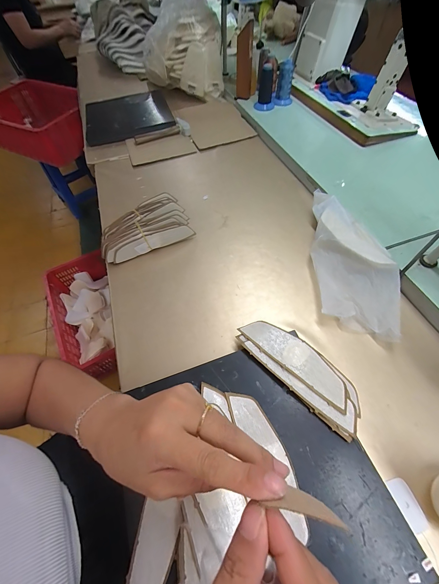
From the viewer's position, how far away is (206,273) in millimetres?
516

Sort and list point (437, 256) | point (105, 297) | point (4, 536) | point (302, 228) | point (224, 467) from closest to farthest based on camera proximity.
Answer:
point (224, 467) < point (4, 536) < point (437, 256) < point (302, 228) < point (105, 297)

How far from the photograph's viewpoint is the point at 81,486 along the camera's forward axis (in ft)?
1.075

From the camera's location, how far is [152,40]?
90.0cm

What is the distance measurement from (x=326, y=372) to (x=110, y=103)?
1163 mm

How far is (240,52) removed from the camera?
0.787 meters

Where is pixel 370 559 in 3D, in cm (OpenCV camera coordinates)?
(16.1, 28.6, 26.3)

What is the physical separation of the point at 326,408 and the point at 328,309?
0.160m

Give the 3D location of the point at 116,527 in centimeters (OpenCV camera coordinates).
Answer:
(-12.6, 29.0, 30.3)

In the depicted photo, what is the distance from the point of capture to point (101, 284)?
1.320m

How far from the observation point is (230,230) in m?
0.577

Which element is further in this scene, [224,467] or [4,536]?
[4,536]

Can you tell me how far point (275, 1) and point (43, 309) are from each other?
183.9cm

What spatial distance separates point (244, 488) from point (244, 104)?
3.489 ft

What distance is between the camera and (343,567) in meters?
0.261

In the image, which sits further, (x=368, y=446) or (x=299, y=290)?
(x=299, y=290)

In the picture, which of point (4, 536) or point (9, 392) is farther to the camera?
point (9, 392)

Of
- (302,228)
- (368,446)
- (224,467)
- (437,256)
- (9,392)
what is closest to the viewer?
(224,467)

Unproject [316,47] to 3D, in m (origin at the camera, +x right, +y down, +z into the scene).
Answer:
(0.323, -0.817, 0.824)

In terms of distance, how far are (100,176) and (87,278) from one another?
0.755m

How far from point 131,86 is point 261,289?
1.154 metres

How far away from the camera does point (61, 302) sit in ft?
4.060

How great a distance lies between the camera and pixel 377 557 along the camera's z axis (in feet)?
0.866
